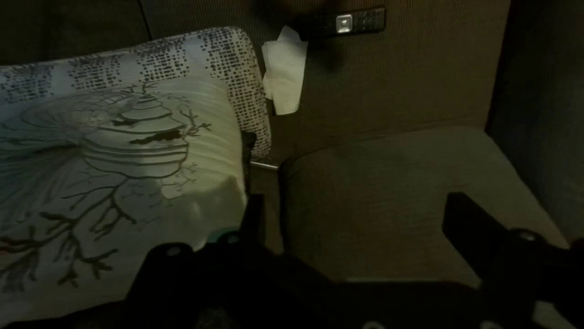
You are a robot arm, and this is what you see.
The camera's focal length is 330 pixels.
Does the surface at x=240, y=61 or the white paper at pixel x=287, y=73 sit farther from the camera? The white paper at pixel x=287, y=73
distance the white paper at pixel x=287, y=73 and the remote at pixel x=372, y=19
(Unit: cm) 22.0 centimeters
What's the camera depth reading for the surface at x=337, y=221? (Unit: cm) 72.2 centimeters
Let me know the depth of the remote at pixel x=372, y=19. (Unit: cm) 74.4 centimeters
Need depth of the surface at x=316, y=218 from the camera. (Unit: cm) 74.4 centimeters
